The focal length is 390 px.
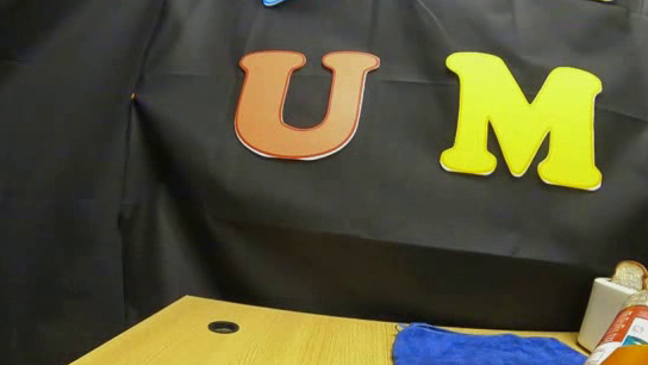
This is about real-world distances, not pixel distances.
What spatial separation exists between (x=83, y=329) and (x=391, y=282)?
684 millimetres

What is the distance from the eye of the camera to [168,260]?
0.804 m

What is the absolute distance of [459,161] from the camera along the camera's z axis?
2.279 ft

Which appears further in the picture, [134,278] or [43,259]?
[134,278]

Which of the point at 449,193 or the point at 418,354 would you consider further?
the point at 449,193

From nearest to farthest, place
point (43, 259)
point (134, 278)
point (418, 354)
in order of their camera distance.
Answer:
point (418, 354) < point (43, 259) < point (134, 278)

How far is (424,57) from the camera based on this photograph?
2.492 feet

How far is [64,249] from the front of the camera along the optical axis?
655 mm

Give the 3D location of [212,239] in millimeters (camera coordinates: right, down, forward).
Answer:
(-238, 130, 779)

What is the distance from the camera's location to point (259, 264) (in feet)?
2.461

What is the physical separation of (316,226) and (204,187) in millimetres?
261

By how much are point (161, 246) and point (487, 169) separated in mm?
721

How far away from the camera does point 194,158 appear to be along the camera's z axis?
796 mm

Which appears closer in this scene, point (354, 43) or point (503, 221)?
point (503, 221)

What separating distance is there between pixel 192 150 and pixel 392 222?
1.502 ft

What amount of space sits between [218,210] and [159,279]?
248mm

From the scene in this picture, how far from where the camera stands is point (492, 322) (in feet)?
2.107

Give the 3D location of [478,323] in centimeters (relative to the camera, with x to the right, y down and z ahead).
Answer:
(30.4, 30.2, 64.9)

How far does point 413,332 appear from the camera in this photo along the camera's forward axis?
567mm

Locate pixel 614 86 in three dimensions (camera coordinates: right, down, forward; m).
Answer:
(0.616, -0.280, 0.633)

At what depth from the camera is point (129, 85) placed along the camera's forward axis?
31.56 inches

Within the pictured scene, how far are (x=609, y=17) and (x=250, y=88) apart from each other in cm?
91.4

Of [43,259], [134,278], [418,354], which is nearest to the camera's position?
[418,354]
